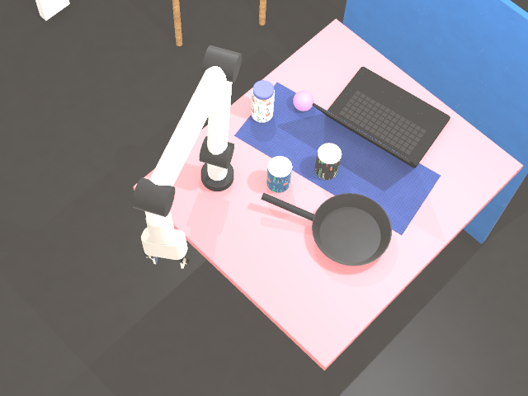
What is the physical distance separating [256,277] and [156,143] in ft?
3.87

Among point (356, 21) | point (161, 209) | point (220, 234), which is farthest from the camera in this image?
point (356, 21)

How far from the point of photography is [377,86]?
9.544 feet

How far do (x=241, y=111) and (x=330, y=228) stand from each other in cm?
49.8

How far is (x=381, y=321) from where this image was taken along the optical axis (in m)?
3.30

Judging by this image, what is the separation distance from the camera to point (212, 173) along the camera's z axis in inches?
105.22

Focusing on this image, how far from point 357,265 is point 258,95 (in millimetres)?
604

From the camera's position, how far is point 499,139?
9.581ft

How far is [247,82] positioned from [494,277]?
1.30 m

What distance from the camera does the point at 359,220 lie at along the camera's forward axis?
2694mm

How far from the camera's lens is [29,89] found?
3707 mm

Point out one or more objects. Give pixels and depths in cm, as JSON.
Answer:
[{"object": "can", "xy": [327, 161], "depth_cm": 266.3}]

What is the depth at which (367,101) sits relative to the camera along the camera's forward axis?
113.38 inches

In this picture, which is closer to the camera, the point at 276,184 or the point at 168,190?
the point at 168,190

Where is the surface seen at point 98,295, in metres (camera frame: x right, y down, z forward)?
(-0.620, 0.366, 3.307)

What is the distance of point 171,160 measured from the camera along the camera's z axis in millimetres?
2190

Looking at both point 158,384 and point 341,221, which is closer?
point 341,221

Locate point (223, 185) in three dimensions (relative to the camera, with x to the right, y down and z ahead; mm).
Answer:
(-125, -39, 2700)
